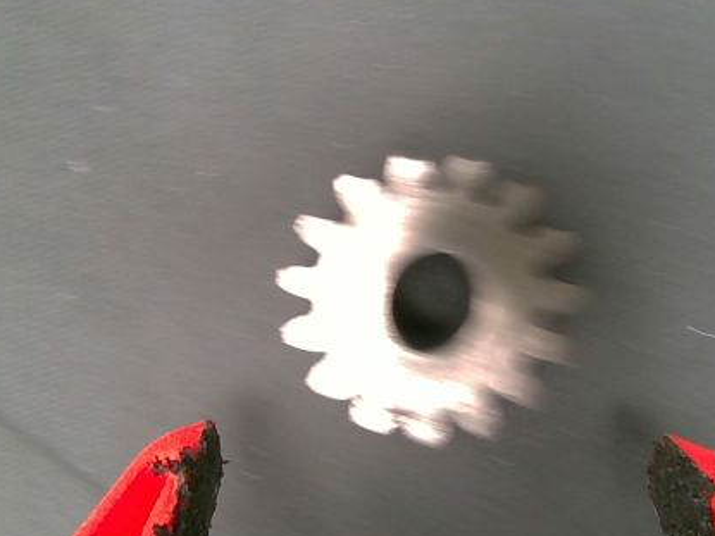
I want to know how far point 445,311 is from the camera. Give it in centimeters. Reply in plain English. Seen from the camera, point 445,311 lies at a depth of 10.1 cm.
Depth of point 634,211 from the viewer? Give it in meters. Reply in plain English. From the viewpoint of this photo, point 634,211 is 0.115 m away.
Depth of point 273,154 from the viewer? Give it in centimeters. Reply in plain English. Looking through the camera, point 273,154 is about 11.8 cm away.
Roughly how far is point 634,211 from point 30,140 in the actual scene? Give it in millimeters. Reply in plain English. The vector from point 634,211 to point 30,140 has a length of 107 mm.
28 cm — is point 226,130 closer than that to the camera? Yep.
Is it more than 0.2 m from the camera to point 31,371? Nope.
